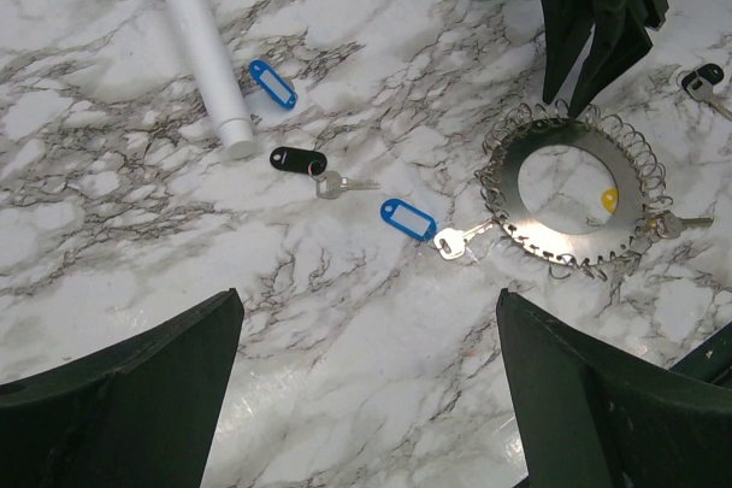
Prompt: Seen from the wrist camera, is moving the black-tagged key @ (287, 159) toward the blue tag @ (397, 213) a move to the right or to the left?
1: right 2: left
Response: 1

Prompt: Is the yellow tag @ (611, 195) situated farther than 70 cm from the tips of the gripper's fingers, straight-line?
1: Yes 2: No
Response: 2

